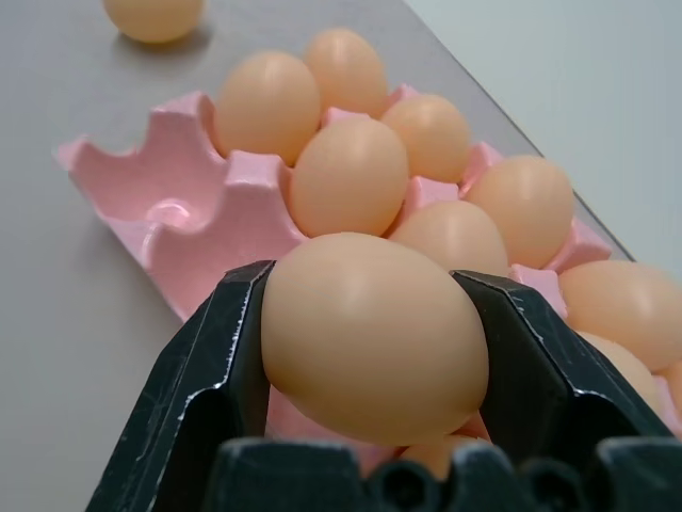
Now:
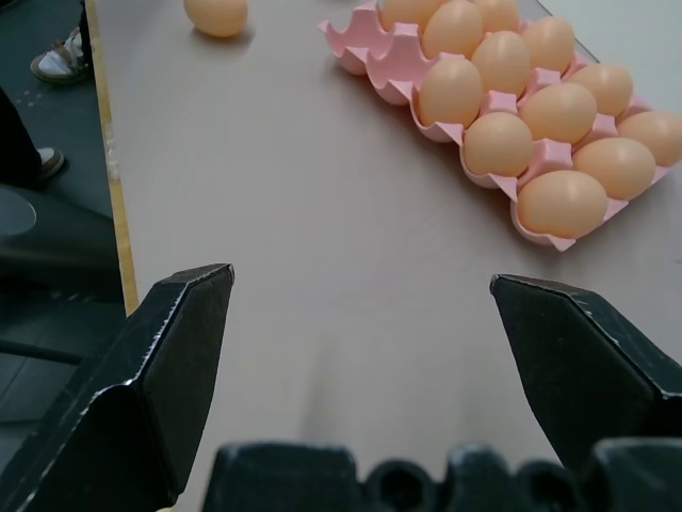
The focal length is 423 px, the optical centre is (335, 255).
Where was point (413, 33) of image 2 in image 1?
[269, 180]
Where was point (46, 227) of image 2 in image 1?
out of view
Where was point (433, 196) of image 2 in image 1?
out of view
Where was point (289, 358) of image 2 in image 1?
out of view
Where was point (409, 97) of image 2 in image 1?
hidden
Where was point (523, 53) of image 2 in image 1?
[491, 247]
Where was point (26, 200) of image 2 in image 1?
out of view
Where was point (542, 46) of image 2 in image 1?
[516, 215]
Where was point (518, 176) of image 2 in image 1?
out of view
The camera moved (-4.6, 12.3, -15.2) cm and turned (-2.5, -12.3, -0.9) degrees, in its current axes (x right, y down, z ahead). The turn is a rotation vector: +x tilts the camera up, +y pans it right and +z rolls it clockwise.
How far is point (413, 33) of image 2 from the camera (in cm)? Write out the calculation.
In image 1: (269, 180)
Lens distortion: small
Without the rotation = (269, 180) rotated by (2.5, 12.3, 0.9) degrees = (362, 161)
Parallax in y = 161 - 33 = 128 px
Pixels from centre = 161 - 255 = -94 px
Depth = (focal length * move down - pixels from centre * move ahead) / parallax = (423 * 12.3 - (-94) * (-15.2)) / 128 = (5202.9 - 1428.8) / 128 = 3774.1 / 128 = 29.5 cm
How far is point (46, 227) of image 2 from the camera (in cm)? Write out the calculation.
In image 1: out of view, so can't triangulate
Estimated depth ~ 42.8 cm
